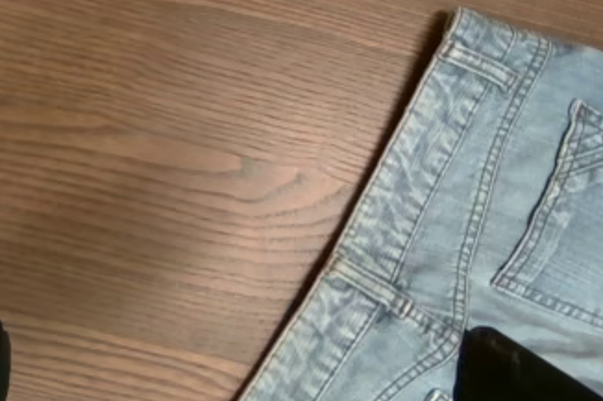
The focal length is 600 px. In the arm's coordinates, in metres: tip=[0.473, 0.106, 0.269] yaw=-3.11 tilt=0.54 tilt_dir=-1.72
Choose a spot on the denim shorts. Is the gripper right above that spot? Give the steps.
Denim shorts: at (590, 215)
Going straight down, the gripper lands at: (186, 225)
Offset right in the picture ≈ 0.264 m
Offset up in the picture ≈ 0.008 m
Picture right, in the arm's axes = (cos(yaw), sin(yaw)) = (cos(-3.11), sin(-3.11)) = (-1.000, -0.032)
Picture up, in the arm's axes = (-sin(yaw), cos(yaw)) = (0.032, -1.000)
Move = offset right × picture right + offset up × picture up = 0.264 × (-1.000, -0.032) + 0.008 × (0.032, -1.000) = (-0.264, -0.016) m
New position = tip + move = (0.473, 0.106) + (-0.264, -0.016) = (0.209, 0.090) m
Length of the move = √((-0.264)² + (-0.016)²) = 0.264 m
Lined up (within 0.02 m)? 0.264 ≥ 0.02, so no
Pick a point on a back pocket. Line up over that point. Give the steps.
Back pocket: at (602, 265)
Going straight down, the gripper lands at: (186, 225)
Offset right in the picture ≈ 0.271 m
Offset up in the picture ≈ -0.025 m
Picture right, in the arm's axes = (cos(yaw), sin(yaw)) = (cos(-3.11), sin(-3.11)) = (-1.000, -0.032)
Picture up, in the arm's axes = (-sin(yaw), cos(yaw)) = (0.032, -1.000)
Move = offset right × picture right + offset up × picture up = 0.271 × (-1.000, -0.032) + (-0.025) × (0.032, -1.000) = (-0.272, 0.016) m
New position = tip + move = (0.473, 0.106) + (-0.272, 0.016) = (0.201, 0.122) m
Length of the move = √((-0.272)² + 0.016²) = 0.272 m
Lined up already (within 0.02 m)? 0.272 ≥ 0.02, so no
